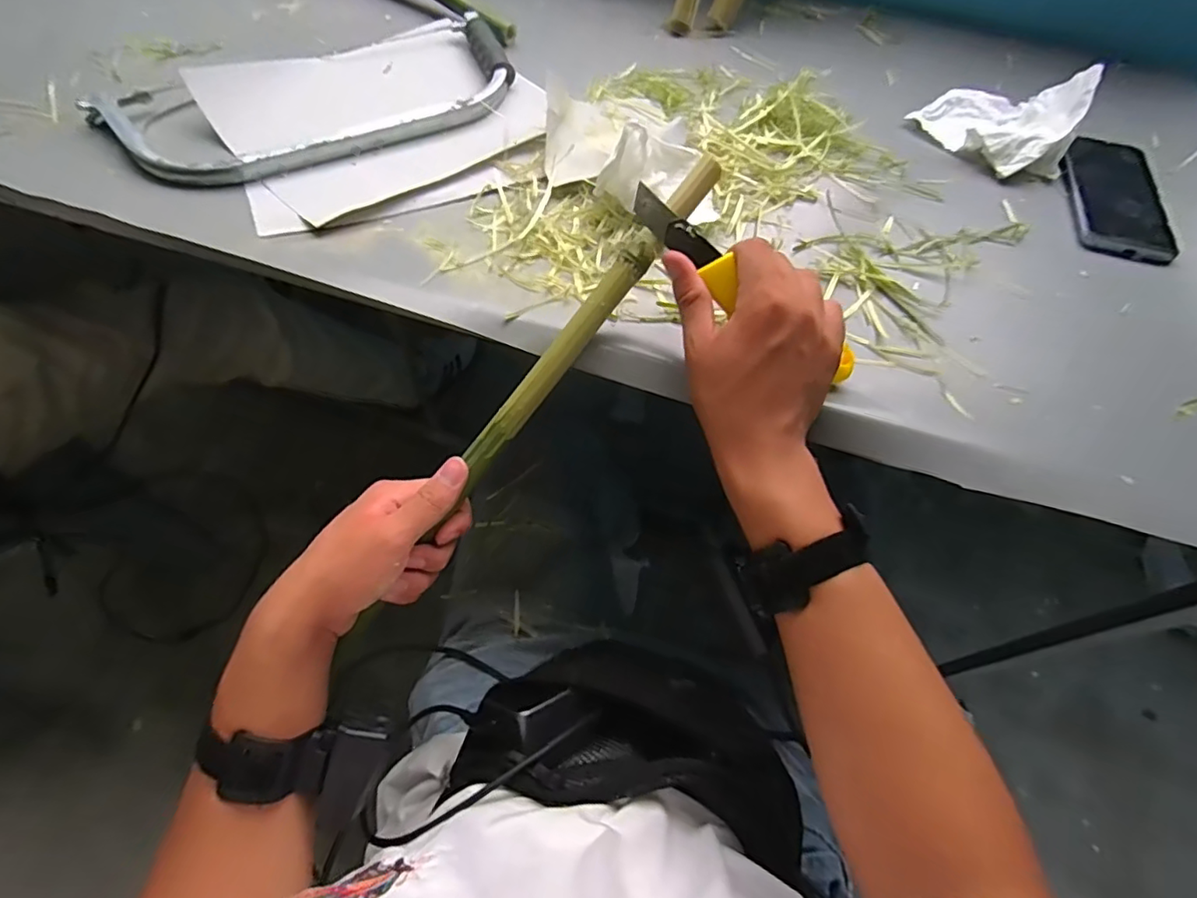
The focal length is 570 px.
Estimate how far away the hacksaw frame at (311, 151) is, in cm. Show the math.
Edges: (125, 154), (503, 49)
Physical size ≈ 35.3 cm
Size in pixels = √((503 - 125)² + (154 - 49)²) = 392 px
Distance = focal length · physical size / size in pixels = 570 · 35.3 / 392 = 51.3 cm
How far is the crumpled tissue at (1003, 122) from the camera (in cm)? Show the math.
Edges: (903, 117), (1099, 84)
Physical size ≈ 18.5 cm
Size in pixels = √((1099 - 903)² + (117 - 84)²) = 199 px
Distance = focal length · physical size / size in pixels = 570 · 18.5 / 199 = 53.0 cm
